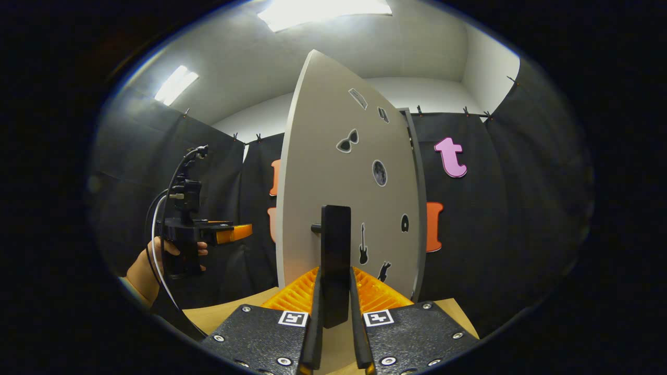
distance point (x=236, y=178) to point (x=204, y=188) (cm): 22.7
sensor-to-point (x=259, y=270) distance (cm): 60.5
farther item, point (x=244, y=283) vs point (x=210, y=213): point (x=210, y=213)
